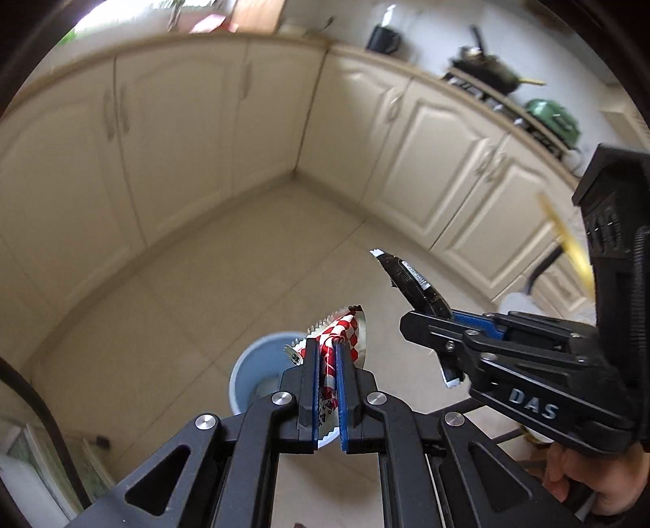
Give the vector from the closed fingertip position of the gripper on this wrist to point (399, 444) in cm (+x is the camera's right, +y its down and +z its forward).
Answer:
(1.9, 0.7, -7.4)

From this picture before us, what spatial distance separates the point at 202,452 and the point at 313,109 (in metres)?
1.40

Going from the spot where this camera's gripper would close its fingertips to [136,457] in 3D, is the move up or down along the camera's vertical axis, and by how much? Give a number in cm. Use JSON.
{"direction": "down", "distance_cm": 47.9}

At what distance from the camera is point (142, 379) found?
637 mm

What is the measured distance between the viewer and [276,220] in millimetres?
1217

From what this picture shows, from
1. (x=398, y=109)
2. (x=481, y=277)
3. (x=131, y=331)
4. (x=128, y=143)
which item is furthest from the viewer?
(x=481, y=277)

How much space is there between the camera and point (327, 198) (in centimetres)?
142.2

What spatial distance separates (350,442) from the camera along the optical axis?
62mm

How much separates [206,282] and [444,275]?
3.630ft

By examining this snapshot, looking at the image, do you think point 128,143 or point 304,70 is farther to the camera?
point 304,70

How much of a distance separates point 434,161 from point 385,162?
237 millimetres

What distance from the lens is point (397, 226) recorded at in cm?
130.0

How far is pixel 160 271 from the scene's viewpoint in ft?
2.86

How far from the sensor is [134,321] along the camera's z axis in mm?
734

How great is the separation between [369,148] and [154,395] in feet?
4.33

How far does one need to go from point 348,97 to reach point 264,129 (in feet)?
1.38

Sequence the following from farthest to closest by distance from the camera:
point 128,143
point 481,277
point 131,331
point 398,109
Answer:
point 481,277 > point 398,109 > point 131,331 > point 128,143

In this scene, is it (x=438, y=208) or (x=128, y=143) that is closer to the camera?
(x=128, y=143)

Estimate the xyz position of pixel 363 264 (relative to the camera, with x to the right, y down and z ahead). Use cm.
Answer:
(17.5, -8.2, 118.6)

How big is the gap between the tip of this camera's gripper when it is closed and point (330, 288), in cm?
92.9

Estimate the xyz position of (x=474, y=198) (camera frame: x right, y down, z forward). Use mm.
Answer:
(638, -360, 942)

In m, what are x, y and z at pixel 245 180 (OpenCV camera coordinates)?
(-0.374, -0.474, 1.112)

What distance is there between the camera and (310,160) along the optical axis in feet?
4.35

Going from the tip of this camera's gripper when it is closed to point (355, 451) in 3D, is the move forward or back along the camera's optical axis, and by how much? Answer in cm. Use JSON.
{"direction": "back", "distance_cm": 6.8}

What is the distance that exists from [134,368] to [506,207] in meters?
1.52

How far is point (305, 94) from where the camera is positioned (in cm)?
98.6

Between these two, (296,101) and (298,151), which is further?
(298,151)
